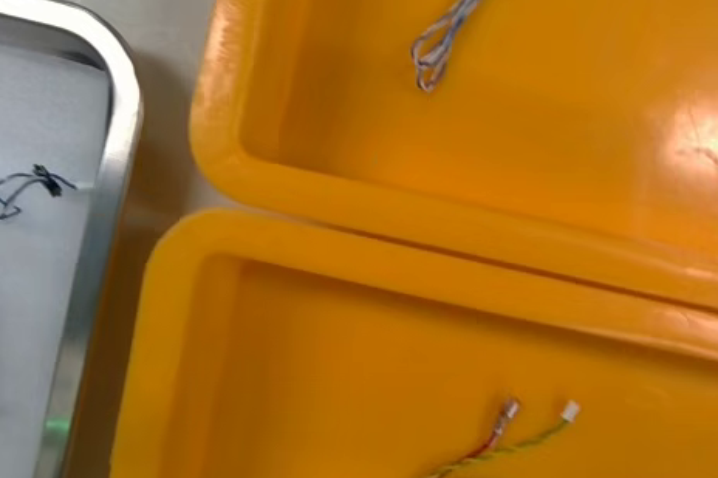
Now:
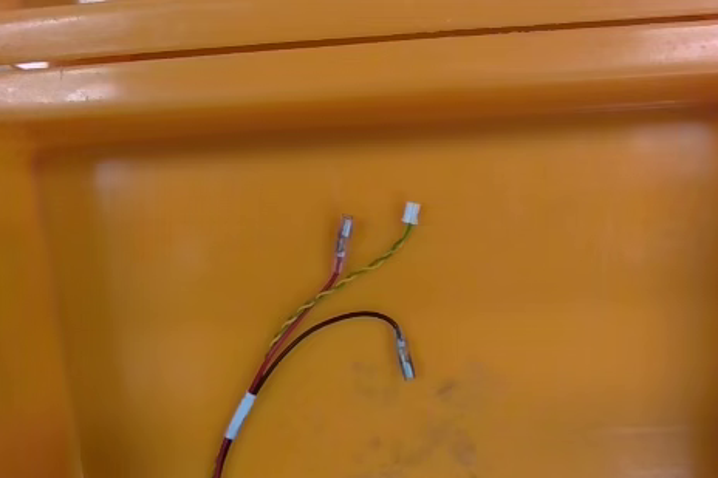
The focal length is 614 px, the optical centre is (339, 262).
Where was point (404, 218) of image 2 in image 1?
[563, 414]
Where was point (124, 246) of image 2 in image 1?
[300, 366]
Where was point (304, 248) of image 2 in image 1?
[464, 414]
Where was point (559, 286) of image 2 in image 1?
out of view
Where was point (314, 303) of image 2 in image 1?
[459, 467]
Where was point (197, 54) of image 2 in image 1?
[485, 264]
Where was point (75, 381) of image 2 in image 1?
[209, 475]
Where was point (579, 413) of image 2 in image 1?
out of view
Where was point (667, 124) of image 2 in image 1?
out of view
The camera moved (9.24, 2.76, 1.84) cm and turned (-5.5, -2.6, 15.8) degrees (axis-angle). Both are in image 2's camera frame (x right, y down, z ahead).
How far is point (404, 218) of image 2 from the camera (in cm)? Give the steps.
Same point in image 1: (563, 414)
Lens distortion: small
With the camera's turn undone = (563, 414) rotated by (5.5, 2.6, -15.8) degrees = (617, 285)
Shift in x = 617 − 404 = 213 px
Pixels from centre = 617 − 339 = 278 px
Depth = (focal length × move right − pixels from centre × move ahead) / shift = (614 × 9.24 − 278 × 1.84) / 213 = (5673.36 − 511.52) / 213 = 5161.84 / 213 = 24.2 cm
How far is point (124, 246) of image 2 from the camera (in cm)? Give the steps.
Same point in image 1: (300, 366)
Lens distortion: small
With the camera's turn undone = (300, 366) rotated by (5.5, 2.6, -15.8) degrees = (349, 310)
Shift in x = 349 − 124 = 225 px
Pixels from centre = 349 − 339 = 10 px
Depth = (focal length × move right − pixels from centre × move ahead) / shift = (614 × 9.24 − 10 × 1.84) / 225 = (5673.36 − 18.4) / 225 = 5654.96 / 225 = 25.1 cm
